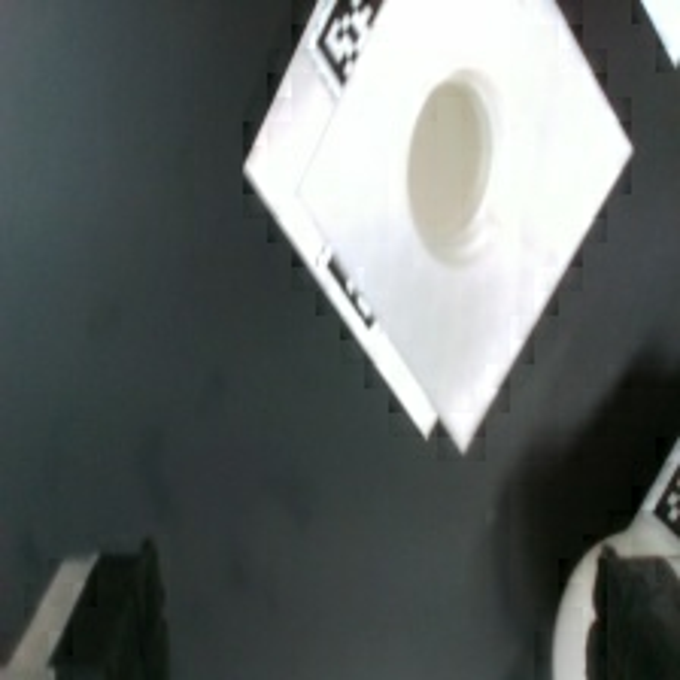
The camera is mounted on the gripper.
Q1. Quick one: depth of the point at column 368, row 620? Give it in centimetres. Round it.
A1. 20 centimetres.

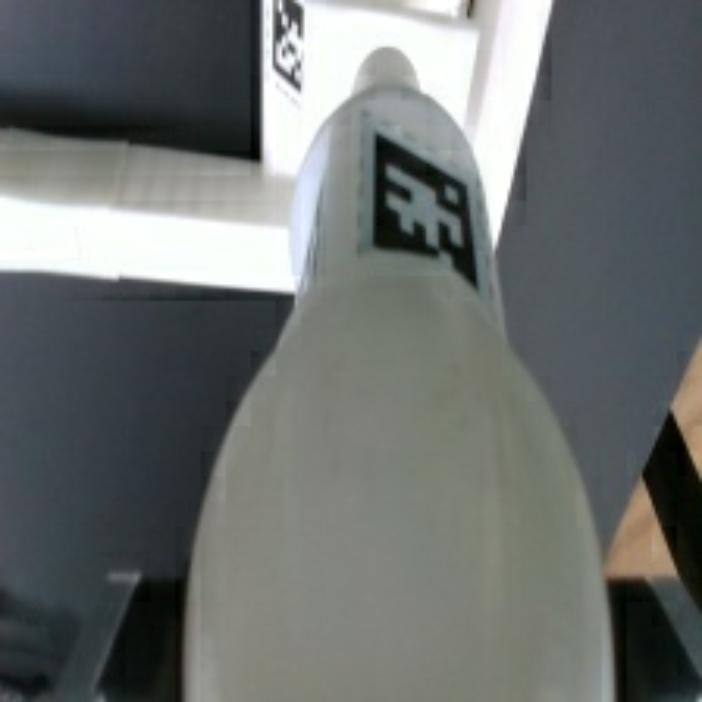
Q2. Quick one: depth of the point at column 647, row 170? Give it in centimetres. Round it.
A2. 26 centimetres.

